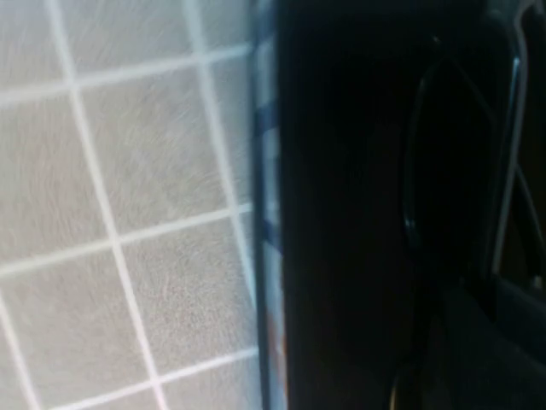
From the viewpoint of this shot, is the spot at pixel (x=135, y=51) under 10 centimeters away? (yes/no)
No.
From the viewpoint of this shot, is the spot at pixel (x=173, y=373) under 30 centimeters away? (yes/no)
Yes.
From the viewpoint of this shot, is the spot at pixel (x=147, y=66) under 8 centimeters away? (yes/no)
No.
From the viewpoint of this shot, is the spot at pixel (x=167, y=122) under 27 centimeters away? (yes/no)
Yes.
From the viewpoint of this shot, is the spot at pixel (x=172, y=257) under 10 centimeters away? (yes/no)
No.
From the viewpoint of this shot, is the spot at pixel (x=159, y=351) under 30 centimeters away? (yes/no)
Yes.
